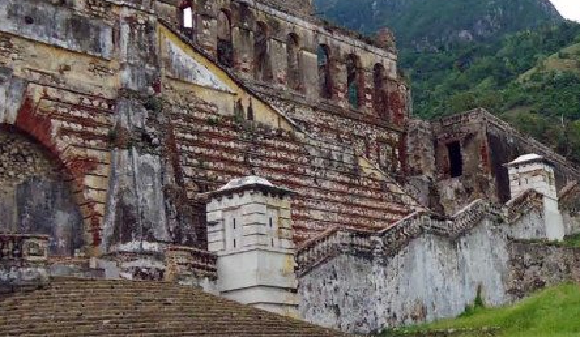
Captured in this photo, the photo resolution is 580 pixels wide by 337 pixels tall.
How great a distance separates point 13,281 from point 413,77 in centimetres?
6253

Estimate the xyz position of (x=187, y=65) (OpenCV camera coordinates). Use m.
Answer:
(-1.88, -1.90, 21.15)

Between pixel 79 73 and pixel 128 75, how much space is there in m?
0.91

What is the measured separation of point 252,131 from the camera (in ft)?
69.1

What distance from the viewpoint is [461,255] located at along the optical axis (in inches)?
777

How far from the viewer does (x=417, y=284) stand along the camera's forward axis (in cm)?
1846

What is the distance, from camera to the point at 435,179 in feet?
109

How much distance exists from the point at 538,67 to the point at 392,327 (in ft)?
176

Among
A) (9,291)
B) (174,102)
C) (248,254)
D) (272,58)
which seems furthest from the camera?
(272,58)

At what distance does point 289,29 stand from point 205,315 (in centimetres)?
1970

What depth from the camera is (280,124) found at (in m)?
22.2

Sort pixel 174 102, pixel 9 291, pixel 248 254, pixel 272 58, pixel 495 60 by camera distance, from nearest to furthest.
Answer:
pixel 9 291 → pixel 248 254 → pixel 174 102 → pixel 272 58 → pixel 495 60

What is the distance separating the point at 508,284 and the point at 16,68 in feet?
32.2

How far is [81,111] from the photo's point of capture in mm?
17965

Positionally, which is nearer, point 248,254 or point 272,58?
point 248,254

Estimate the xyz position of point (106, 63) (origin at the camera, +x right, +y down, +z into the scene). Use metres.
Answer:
(-2.96, -1.71, 18.71)

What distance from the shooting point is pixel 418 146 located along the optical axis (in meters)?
34.4

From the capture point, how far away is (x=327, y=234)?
1717 centimetres

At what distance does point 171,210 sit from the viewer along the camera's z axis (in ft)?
58.9

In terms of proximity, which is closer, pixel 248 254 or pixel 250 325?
pixel 250 325

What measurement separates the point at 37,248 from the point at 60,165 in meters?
3.79

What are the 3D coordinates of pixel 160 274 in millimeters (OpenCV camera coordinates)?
(-1732, 1429, 15492)

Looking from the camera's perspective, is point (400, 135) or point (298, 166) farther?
point (400, 135)
